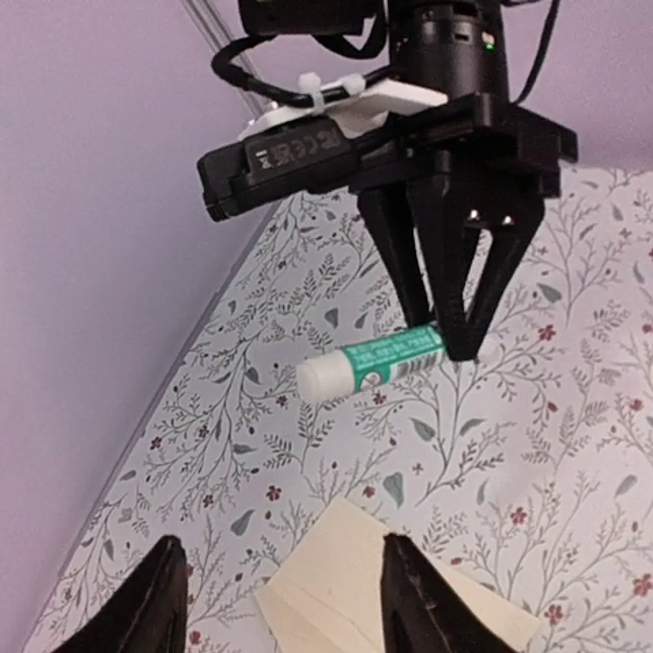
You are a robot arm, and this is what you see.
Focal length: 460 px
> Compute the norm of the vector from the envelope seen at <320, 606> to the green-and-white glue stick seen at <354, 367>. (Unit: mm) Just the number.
292
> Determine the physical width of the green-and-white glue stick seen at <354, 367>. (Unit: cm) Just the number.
1.7
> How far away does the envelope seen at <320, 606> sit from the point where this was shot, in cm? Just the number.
35.2
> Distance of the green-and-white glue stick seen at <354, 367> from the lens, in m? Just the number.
0.173
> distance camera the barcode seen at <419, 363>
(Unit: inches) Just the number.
7.3
